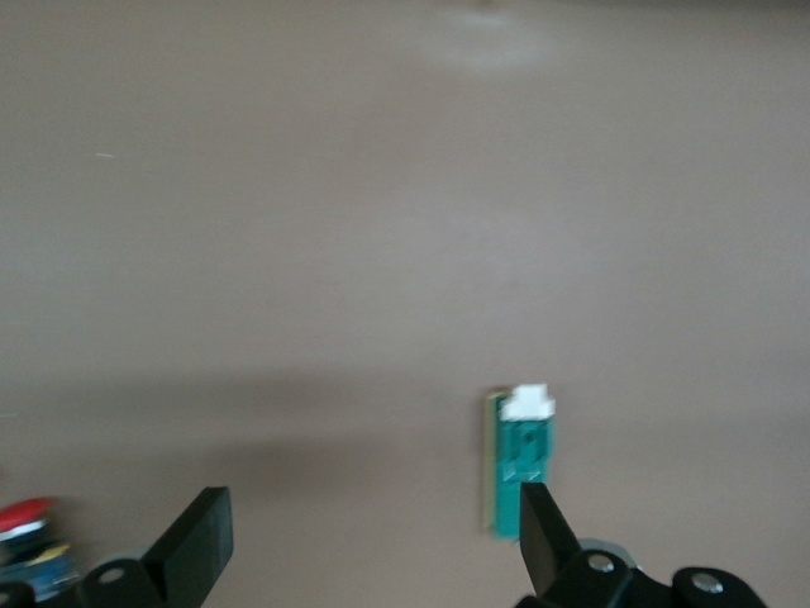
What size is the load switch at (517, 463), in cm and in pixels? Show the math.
Physical span: about 13.3 cm
Edges: (516, 540), (519, 385)
Span in the image = sqrt((519 - 516)^2 + (540 - 385)^2) = 155 px
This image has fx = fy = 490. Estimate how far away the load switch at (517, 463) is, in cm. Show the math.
Depth = focal length * physical span / span in the image = 490 * 13.3 / 155 = 42.0 cm
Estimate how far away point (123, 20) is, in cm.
40.5
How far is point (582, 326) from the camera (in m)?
0.442
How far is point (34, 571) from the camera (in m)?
0.378
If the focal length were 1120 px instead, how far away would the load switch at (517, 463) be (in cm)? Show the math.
Depth = focal length * physical span / span in the image = 1120 * 13.3 / 155 = 96.1 cm
